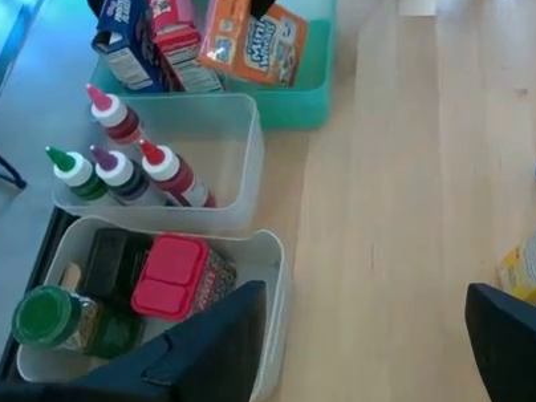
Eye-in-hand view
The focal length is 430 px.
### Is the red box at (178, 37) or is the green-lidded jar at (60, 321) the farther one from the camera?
The red box.

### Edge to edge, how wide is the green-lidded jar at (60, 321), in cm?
3.9 cm.

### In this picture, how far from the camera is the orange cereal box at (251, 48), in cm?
40.5 cm.

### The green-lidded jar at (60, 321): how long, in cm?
10.3 cm.

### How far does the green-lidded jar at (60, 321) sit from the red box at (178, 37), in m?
0.261 m.

